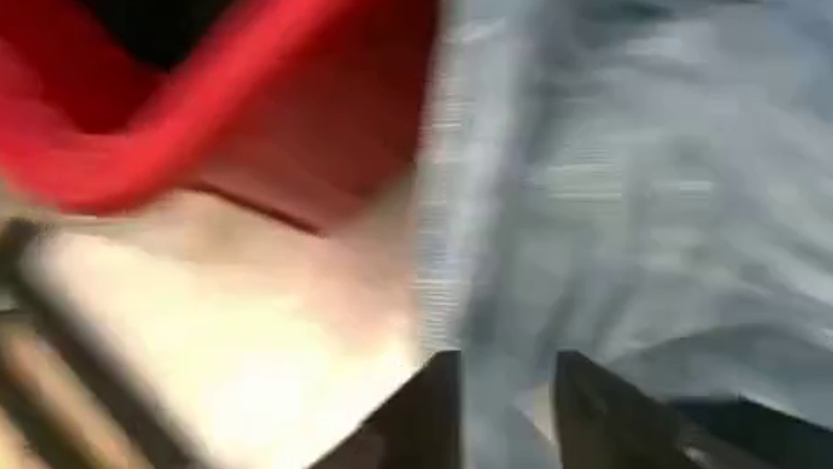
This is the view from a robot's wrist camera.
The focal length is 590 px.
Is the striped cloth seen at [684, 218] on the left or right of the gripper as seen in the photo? Right.
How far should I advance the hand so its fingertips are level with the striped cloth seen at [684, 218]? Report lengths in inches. Around 7.4 inches.
